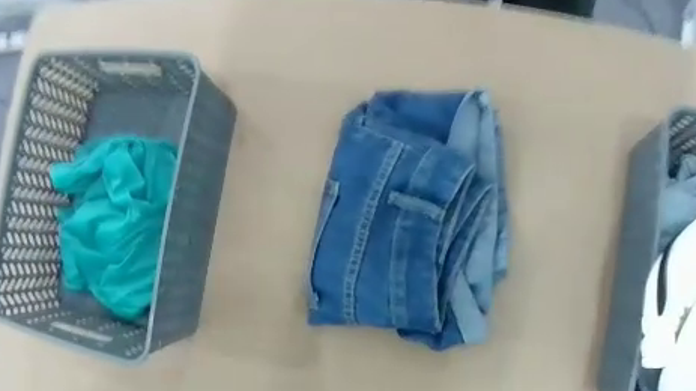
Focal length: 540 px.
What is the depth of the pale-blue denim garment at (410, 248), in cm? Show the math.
Real size ≈ 24.8 cm
Opposite edges: (401, 333), (429, 93)
Apparent size = √((429 − 401)² + (333 − 93)²) = 242 px
Distance from the camera = focal length × real size ÷ apparent size = 540 × 24.8 ÷ 242 = 55.3 cm
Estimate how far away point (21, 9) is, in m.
1.56
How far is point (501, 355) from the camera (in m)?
0.56
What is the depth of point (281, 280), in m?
0.59
